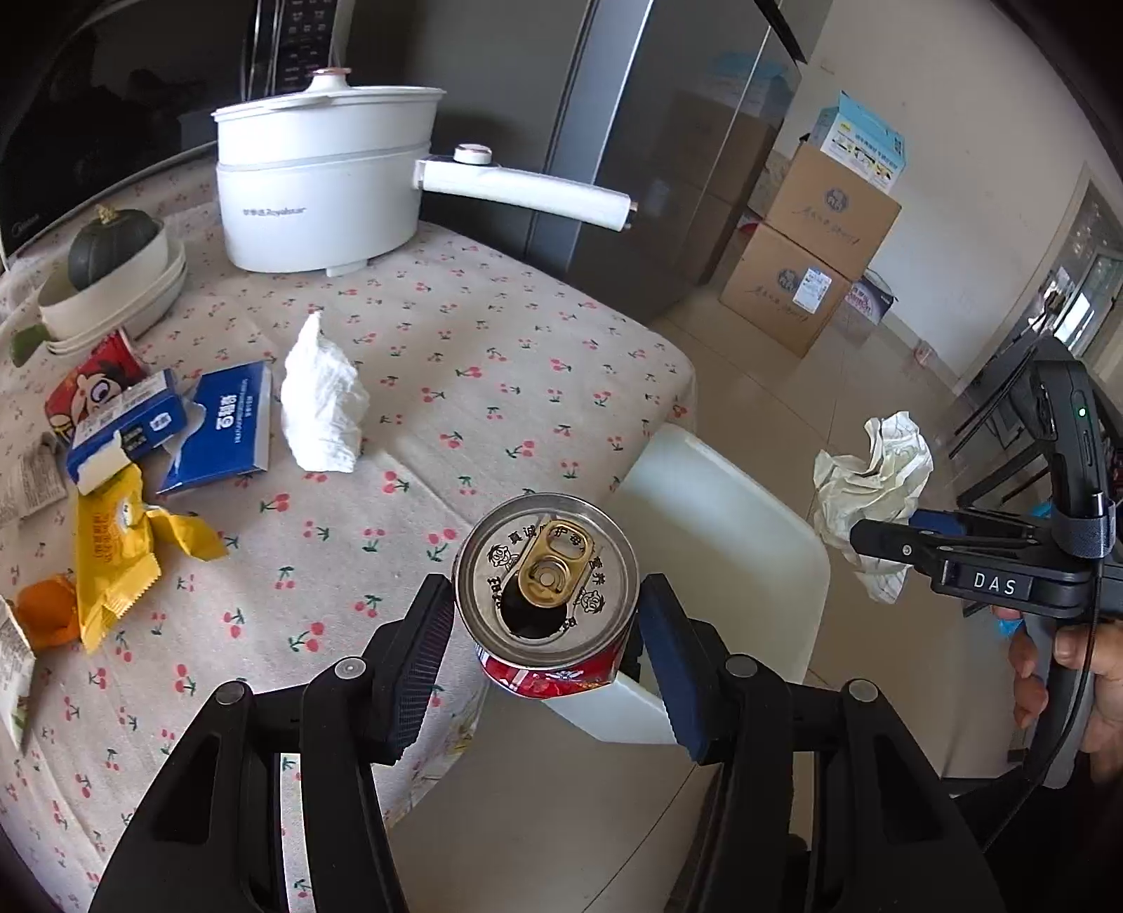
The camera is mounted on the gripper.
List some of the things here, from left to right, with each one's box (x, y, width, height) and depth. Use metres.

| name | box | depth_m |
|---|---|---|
| blue box | [159, 361, 113, 133] | 0.180 |
| white electric pot | [213, 68, 420, 207] | 0.254 |
| crumpled white tissue | [280, 312, 89, 161] | 0.183 |
| white trash bin | [546, 424, 284, 320] | 0.406 |
| brown cardboard box | [650, 91, 127, 119] | 0.621 |
| brown cardboard box | [720, 224, 131, 133] | 1.089 |
| brown cardboard box | [766, 144, 135, 137] | 0.851 |
| crumpled white tissue | [813, 412, 120, 191] | 0.178 |

